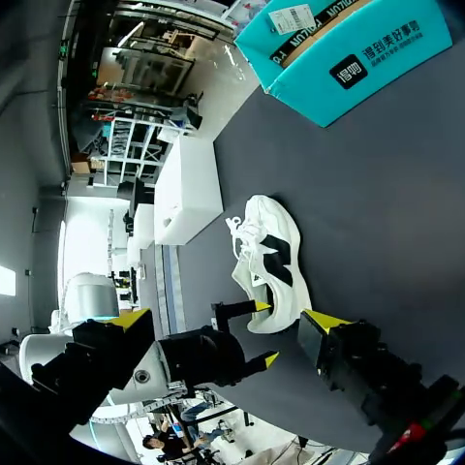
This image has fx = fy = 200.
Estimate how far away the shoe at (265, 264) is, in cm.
38.5
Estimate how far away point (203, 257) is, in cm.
76.0
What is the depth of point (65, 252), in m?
3.69
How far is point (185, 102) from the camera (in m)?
3.00
